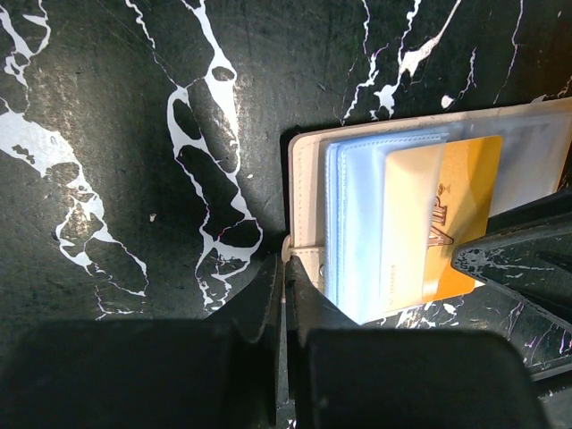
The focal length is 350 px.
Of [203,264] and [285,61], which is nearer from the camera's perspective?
[285,61]

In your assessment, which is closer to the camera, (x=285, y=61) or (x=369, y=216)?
(x=285, y=61)

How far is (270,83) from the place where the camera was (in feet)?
0.405

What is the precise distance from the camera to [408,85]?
142mm

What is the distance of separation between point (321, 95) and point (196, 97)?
0.151 feet

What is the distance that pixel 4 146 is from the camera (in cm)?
10.5

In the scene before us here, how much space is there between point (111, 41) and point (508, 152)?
171 millimetres

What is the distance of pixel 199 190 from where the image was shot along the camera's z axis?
5.14 inches

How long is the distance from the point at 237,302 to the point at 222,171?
57 mm

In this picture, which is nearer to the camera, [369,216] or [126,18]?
[126,18]

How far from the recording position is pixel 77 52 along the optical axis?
101mm

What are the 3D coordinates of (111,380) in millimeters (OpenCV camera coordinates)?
(-16, 14, 30)

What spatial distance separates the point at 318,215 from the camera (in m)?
0.148

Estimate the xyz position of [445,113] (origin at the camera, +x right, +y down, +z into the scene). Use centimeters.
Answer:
(7.0, -4.6, 15.3)

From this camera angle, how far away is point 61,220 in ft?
0.389

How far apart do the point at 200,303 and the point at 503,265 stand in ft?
0.428

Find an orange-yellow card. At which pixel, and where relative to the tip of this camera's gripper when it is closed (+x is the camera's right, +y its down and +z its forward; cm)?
(469,214), offset (8.7, -2.1, 1.2)

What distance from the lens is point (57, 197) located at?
4.54 inches
